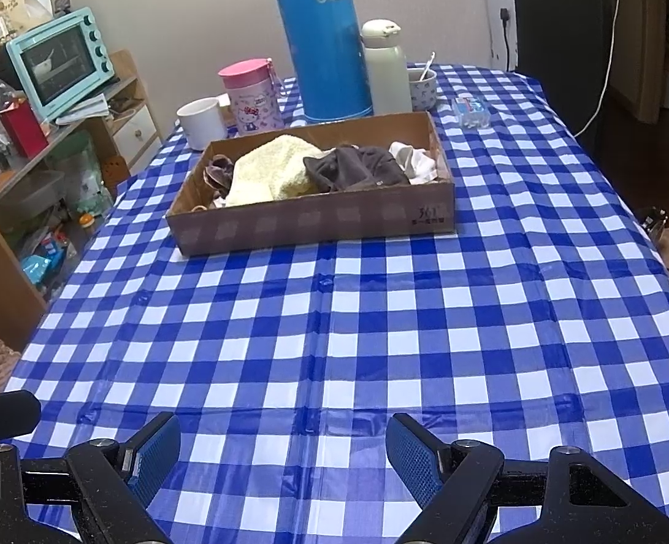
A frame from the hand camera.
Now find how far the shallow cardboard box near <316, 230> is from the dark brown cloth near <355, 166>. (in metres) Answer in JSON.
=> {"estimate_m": 0.092}
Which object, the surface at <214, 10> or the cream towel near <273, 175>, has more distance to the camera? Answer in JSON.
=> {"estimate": "surface at <214, 10>"}
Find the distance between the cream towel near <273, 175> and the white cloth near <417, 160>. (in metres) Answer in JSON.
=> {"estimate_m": 0.190}
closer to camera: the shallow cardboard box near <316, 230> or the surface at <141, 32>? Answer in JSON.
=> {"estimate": "shallow cardboard box near <316, 230>"}
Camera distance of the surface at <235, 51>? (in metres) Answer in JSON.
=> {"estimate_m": 1.387}
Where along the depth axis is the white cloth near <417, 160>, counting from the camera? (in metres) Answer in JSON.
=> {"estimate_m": 0.590}
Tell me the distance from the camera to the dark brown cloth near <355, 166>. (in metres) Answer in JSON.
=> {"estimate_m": 0.536}
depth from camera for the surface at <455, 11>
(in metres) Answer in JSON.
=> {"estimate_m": 1.244}
